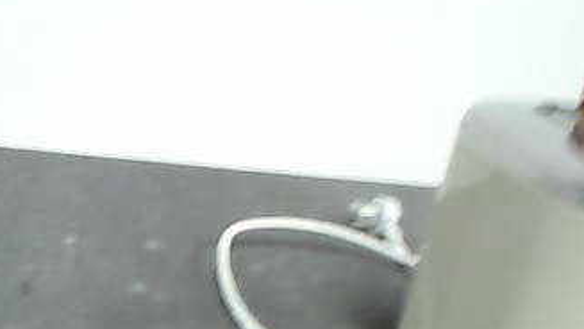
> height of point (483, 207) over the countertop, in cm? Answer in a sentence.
Measured up from the countertop, point (483, 207) is at 14.9 cm.
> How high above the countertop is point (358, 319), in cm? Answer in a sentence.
Measured up from the countertop, point (358, 319) is at 0.0 cm.
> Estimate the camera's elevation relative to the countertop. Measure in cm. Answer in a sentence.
The camera is 26.7 cm above the countertop.
